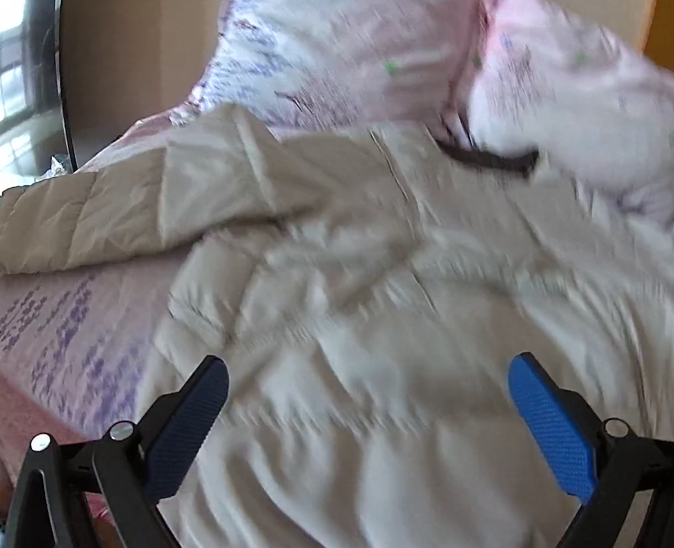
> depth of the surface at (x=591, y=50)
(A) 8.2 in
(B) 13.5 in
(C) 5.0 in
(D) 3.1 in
B
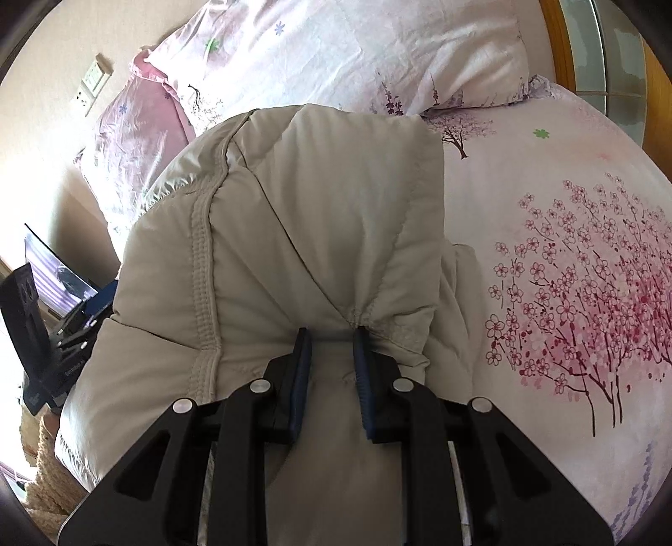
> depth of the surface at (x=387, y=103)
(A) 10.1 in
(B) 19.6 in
A
